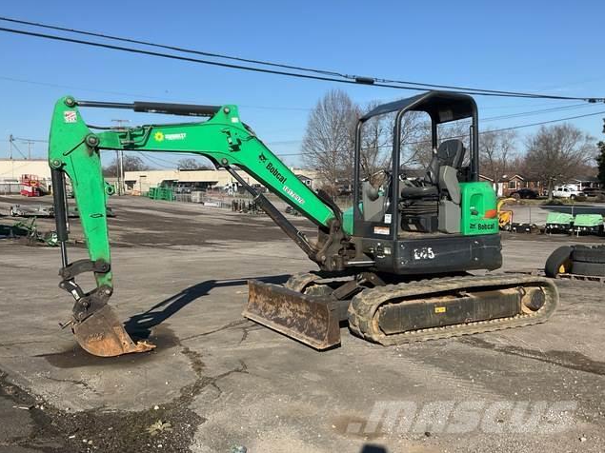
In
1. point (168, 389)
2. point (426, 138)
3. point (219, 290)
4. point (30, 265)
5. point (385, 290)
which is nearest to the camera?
point (168, 389)

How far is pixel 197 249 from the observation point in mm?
21981

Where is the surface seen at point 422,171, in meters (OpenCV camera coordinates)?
(1.68, -0.77, 7.93)

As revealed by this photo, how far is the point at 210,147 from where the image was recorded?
7.12 meters

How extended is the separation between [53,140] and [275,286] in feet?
11.2

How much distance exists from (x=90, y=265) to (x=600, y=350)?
20.1 feet

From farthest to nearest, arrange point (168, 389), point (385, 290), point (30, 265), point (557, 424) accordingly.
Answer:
point (30, 265) > point (385, 290) > point (168, 389) > point (557, 424)

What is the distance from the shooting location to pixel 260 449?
4261mm

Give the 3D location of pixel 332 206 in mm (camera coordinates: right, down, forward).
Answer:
(425, -286, 7914)

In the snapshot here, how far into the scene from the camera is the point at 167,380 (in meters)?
5.83

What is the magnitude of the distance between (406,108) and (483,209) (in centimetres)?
185

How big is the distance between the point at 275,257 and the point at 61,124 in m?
12.5

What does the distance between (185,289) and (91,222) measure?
16.9ft

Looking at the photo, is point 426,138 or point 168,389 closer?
point 168,389

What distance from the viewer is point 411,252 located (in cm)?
732

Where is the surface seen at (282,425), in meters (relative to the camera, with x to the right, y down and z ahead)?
(-0.16, 1.64, 4.68)

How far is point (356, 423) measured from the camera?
15.4 feet

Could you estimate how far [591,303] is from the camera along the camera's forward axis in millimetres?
9754

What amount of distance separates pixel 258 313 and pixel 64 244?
2.94 metres

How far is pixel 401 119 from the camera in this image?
7.31 metres

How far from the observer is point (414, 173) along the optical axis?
7.88 m

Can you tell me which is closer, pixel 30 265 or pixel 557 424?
pixel 557 424

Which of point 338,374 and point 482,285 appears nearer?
point 338,374
